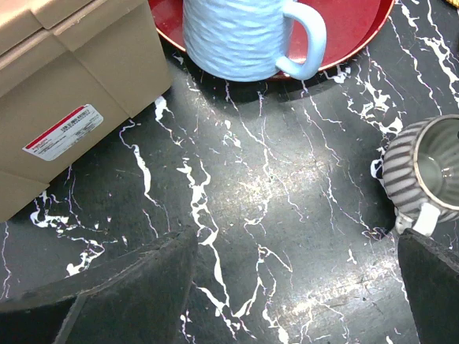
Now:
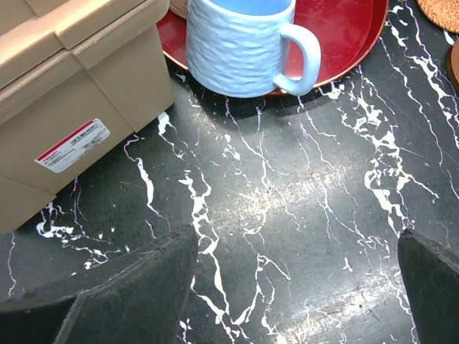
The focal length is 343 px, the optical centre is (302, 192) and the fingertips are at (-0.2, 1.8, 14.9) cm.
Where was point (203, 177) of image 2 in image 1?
[203, 166]
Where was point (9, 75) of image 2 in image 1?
out of view
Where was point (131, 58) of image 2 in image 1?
[121, 39]
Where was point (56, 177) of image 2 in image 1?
[48, 166]
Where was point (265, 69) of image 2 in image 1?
[267, 51]
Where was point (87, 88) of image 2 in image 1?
[75, 72]
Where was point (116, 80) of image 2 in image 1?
[106, 63]
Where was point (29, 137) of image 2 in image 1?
[14, 124]
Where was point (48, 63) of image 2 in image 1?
[26, 45]
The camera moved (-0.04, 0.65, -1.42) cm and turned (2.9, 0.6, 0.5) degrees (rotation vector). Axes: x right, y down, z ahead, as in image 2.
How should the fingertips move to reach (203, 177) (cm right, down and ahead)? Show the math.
Same point in image 1: (203, 166)
Lens distortion: small
Without the rotation = (203, 166) rotated by (-2.9, -0.6, -0.5) degrees = (199, 184)
Shift in y = 184 - 177 = 7 px, too small to triangulate
Estimated depth: about 35.1 cm
Right of the camera = (x - centre x) * depth / focal length = (203 - 302) * 35.1 / 343 = -10.1 cm
Down from the camera = (y - centre y) * depth / focal length = (177 - 192) * 35.1 / 343 = -1.5 cm
From the fingertips = (right, down, depth) - fingertips = (-10.1, -1.5, 35.1) - (-0.2, 1.8, 14.9) = (-9.9, -3.3, 20.2) cm
Between the fingers? no
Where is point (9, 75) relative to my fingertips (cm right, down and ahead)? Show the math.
Same point in image 1: out of view, so can't triangulate
Estimated depth: about 16.6 cm
Right of the camera: about -14.5 cm
Down from the camera: about -5.8 cm
From the fingertips = (right, down, depth) - fingertips = (-14.5, -5.8, 16.6) - (-0.2, 1.8, 14.9) = (-14.3, -7.6, 1.7) cm
Between the fingers? no
